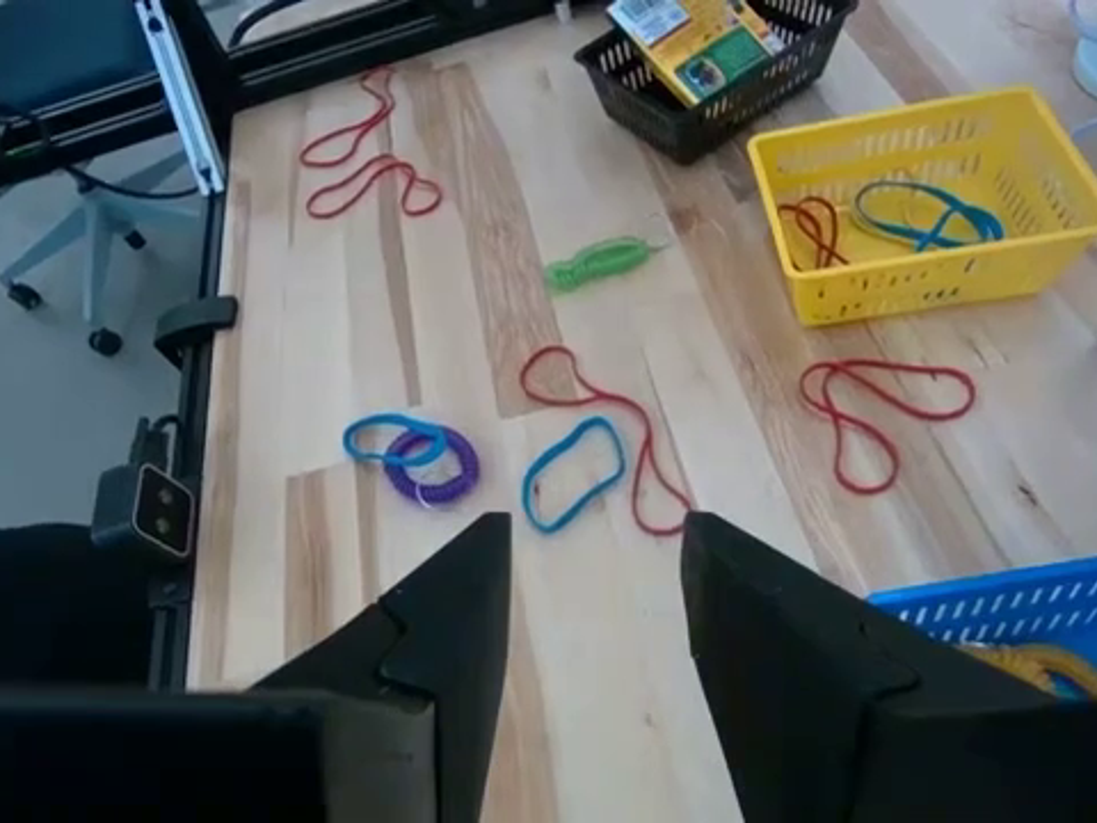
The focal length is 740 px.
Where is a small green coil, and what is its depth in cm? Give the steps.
Pixel: (609, 259)
Edge pixels: (548, 278), (650, 245)
Apparent size = sqrt((650 - 548)**2 + (278 - 245)**2) = 107 px
Physical size ~ 6.8 cm
Distance = focal length * physical size / apparent size = 740 * 6.8 / 107 = 47.0 cm
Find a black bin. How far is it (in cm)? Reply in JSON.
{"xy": [686, 133], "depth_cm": 47.9}
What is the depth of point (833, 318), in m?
0.407
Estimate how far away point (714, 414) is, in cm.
40.0
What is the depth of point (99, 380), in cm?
176.9
